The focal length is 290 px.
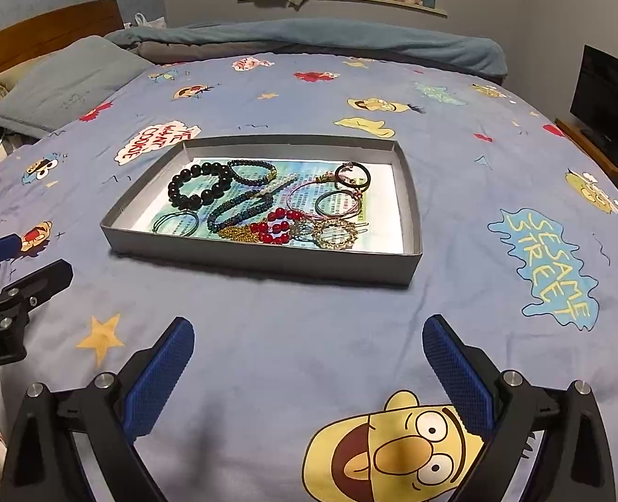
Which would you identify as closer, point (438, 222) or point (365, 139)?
point (438, 222)

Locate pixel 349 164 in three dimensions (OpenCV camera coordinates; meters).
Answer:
(0.050, -0.106, 0.336)

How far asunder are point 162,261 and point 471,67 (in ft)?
4.10

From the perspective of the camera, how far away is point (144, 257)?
24.2 centimetres

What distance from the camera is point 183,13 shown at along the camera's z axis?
1571mm

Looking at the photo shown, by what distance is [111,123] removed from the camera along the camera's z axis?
511 millimetres

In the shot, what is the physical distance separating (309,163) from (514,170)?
31.8 cm

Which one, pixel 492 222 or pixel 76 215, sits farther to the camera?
pixel 76 215

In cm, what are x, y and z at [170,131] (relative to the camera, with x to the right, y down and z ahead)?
(-25.6, -21.9, 44.8)

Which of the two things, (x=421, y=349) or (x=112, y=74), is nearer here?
(x=421, y=349)

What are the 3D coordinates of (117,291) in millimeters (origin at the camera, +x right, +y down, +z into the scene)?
(-173, 38, 215)

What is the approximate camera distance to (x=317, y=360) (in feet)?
0.57

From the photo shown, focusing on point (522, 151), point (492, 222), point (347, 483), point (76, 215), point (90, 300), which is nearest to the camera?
point (347, 483)

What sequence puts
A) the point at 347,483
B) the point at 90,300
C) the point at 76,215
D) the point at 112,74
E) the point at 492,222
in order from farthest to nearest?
1. the point at 112,74
2. the point at 76,215
3. the point at 492,222
4. the point at 90,300
5. the point at 347,483

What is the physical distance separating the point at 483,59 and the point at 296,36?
2.554 ft

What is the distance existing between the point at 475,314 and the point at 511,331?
38mm

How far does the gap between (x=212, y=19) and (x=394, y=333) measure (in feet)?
8.37

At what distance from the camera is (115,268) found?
0.766ft

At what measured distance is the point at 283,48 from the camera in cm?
94.7

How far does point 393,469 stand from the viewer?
0.13 meters

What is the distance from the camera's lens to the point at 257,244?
0.20 metres

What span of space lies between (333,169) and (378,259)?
17.2 cm

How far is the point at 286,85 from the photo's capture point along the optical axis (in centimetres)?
61.7
